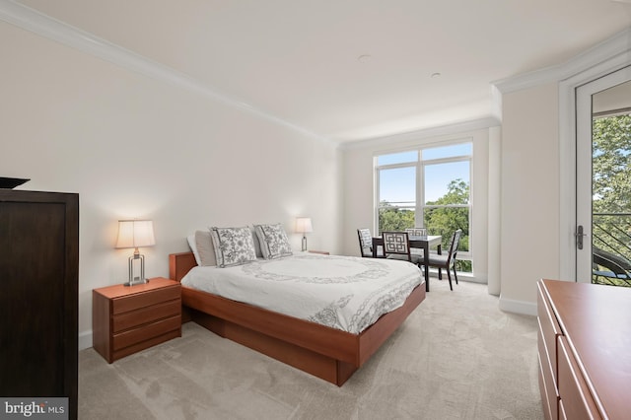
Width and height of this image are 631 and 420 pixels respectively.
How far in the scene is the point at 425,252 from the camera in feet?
13.5

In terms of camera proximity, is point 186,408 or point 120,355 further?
point 120,355

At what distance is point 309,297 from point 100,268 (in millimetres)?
2021

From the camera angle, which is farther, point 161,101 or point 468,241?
point 468,241

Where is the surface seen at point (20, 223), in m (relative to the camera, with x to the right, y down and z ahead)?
(-1.16, 0.05, 1.08)

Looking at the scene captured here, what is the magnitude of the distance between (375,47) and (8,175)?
10.6 ft

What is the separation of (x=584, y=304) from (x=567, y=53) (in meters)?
2.80

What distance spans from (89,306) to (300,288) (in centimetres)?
196

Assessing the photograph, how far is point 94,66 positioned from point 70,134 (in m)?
0.69

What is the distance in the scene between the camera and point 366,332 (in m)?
1.89

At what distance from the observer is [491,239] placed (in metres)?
4.23

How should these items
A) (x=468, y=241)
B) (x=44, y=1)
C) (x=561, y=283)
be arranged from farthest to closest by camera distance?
(x=468, y=241), (x=44, y=1), (x=561, y=283)

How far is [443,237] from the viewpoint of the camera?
17.1ft

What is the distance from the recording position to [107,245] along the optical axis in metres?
2.63

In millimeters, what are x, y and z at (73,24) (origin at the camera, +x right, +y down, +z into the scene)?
(-2033, -1561, 2316)

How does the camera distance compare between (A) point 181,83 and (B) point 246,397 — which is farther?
(A) point 181,83

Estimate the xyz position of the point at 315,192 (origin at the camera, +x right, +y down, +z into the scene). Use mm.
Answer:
(-10, -336, 5363)

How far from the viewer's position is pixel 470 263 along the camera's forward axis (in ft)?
16.3

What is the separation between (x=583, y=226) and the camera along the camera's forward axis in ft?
9.59

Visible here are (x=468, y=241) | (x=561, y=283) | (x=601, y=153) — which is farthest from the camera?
(x=468, y=241)

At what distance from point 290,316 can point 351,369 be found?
0.59 meters

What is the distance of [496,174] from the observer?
4.18 meters

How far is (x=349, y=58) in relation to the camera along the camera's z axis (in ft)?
9.25
